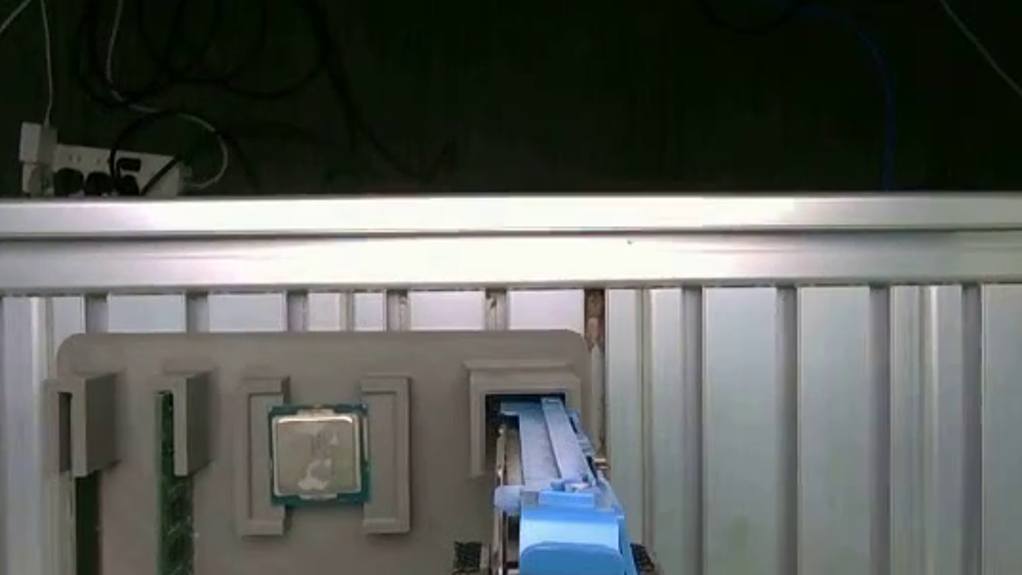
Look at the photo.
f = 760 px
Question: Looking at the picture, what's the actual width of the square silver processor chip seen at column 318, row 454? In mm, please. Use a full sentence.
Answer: From the image, the width of the square silver processor chip seen at column 318, row 454 is estimated at 35 mm.

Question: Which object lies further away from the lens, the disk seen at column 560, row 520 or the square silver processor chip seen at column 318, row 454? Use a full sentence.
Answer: Measured from the camera, the farther of the disk seen at column 560, row 520 and the square silver processor chip seen at column 318, row 454 is the square silver processor chip.

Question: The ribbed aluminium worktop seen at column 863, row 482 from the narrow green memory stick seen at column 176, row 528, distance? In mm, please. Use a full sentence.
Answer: The actual distance between the ribbed aluminium worktop seen at column 863, row 482 and the narrow green memory stick seen at column 176, row 528 is close to 272 mm.

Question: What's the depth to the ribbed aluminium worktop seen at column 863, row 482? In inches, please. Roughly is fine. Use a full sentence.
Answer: The ribbed aluminium worktop seen at column 863, row 482 sits 12 in from the camera.

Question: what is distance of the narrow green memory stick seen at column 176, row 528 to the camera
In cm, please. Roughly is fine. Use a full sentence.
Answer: In camera coordinates, the narrow green memory stick seen at column 176, row 528 has a depth of 27 cm.

